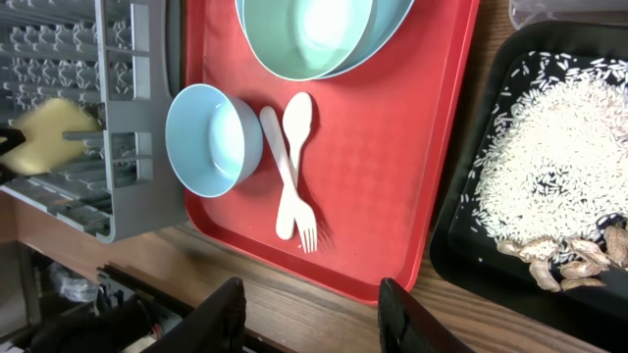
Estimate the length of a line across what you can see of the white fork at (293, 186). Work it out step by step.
Physical size ≈ 16.0 cm
Opposite edges: (266, 107), (315, 250)
Size in pixels = √((315 - 266)² + (250 - 107)²) = 151 px
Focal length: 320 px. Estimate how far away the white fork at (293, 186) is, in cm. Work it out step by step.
Depth = focal length · physical size / size in pixels = 320 · 16.0 / 151 = 33.9 cm
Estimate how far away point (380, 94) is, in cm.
28.1
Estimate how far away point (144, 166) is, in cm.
37.4
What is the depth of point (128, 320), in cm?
44.1
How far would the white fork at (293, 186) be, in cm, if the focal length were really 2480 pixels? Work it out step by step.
Depth = focal length · physical size / size in pixels = 2480 · 16.0 / 151 = 262.8 cm
